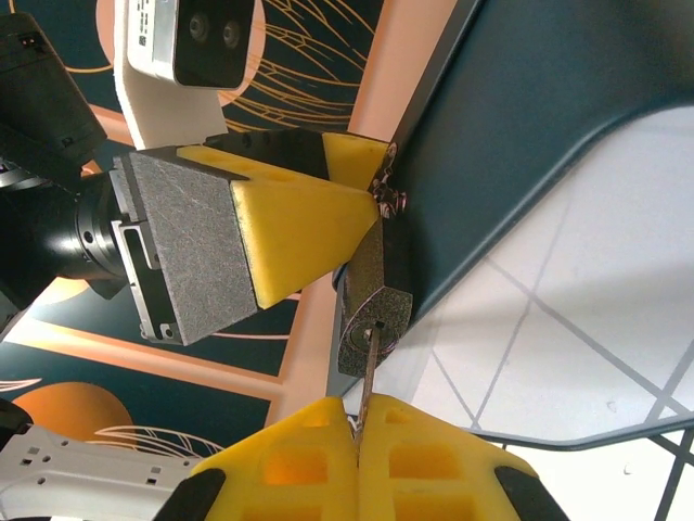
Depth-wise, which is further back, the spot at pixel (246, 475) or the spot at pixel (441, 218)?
The spot at pixel (441, 218)
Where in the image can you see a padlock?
(374, 308)
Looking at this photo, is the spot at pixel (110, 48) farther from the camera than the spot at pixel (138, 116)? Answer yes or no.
Yes
